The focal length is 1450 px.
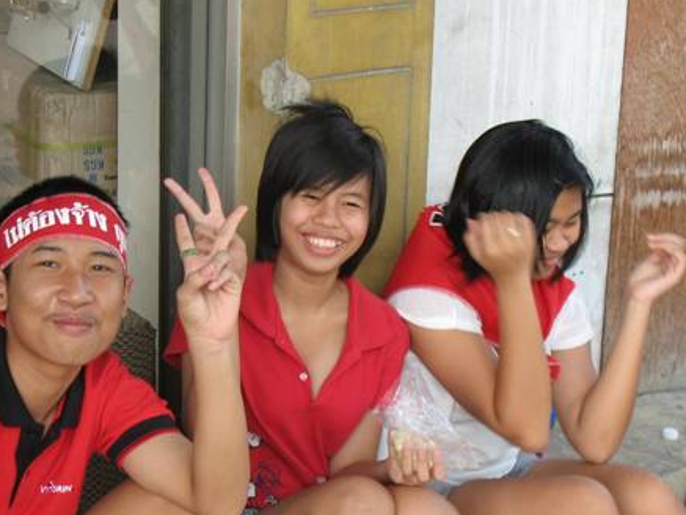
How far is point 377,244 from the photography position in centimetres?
338

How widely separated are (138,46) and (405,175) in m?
0.68

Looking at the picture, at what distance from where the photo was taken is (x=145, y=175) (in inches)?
130

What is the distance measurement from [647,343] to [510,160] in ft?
5.92

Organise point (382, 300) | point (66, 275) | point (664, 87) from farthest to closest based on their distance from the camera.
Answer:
point (664, 87) → point (382, 300) → point (66, 275)

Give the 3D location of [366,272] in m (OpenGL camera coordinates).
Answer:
(0.05, -0.04, -3.39)

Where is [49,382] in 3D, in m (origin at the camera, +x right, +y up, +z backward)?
(-0.51, -0.22, -2.48)

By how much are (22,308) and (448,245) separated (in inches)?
37.9

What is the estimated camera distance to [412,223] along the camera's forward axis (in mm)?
3448

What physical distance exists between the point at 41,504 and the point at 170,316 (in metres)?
0.97

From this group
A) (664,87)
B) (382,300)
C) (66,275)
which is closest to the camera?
(66,275)

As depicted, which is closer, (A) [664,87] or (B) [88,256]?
(B) [88,256]

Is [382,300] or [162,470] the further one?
[382,300]

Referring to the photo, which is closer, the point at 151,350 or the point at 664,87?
the point at 151,350

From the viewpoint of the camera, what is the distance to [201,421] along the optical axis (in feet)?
7.82

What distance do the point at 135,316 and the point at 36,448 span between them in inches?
34.4

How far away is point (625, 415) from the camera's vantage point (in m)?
2.87

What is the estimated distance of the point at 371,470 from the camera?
109 inches

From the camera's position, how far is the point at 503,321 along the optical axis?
273 centimetres

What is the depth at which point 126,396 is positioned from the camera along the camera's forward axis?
8.35 feet

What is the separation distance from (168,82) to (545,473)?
3.94 feet

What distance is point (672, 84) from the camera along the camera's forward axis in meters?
4.27

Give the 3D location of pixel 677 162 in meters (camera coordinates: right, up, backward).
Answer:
(0.99, 0.28, -4.36)
